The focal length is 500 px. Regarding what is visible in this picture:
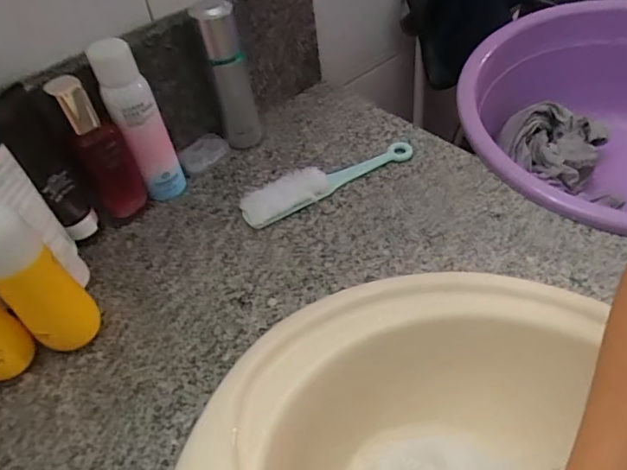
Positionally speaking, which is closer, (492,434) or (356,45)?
(492,434)

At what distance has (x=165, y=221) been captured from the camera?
21.88 inches

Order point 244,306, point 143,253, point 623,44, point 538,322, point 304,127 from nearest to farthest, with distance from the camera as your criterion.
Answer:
1. point 538,322
2. point 244,306
3. point 143,253
4. point 304,127
5. point 623,44

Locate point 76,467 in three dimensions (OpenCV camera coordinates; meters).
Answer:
(-0.176, 0.174, 0.391)

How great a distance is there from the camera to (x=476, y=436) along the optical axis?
1.497ft

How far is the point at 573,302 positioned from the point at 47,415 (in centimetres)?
44.9

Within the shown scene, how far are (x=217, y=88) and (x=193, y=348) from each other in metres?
0.314

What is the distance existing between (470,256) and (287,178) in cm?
21.2

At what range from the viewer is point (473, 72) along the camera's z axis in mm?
665

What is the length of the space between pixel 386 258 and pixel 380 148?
0.169 m

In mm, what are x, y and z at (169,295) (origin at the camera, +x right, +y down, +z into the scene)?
(-136, 57, 489)

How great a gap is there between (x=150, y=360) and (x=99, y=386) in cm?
4.3

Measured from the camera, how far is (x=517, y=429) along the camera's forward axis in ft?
1.479

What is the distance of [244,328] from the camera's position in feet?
1.492

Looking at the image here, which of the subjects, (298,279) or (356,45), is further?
(356,45)

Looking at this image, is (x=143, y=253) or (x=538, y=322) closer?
(x=538, y=322)

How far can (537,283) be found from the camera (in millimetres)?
440

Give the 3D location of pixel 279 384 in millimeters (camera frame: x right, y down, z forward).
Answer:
(-27, 123, 414)

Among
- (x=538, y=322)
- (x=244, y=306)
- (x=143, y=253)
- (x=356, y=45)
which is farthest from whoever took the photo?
(x=356, y=45)

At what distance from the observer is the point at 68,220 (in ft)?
1.669

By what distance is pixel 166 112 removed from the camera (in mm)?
581

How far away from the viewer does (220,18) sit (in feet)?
1.695

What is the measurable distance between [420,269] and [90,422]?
1.009ft
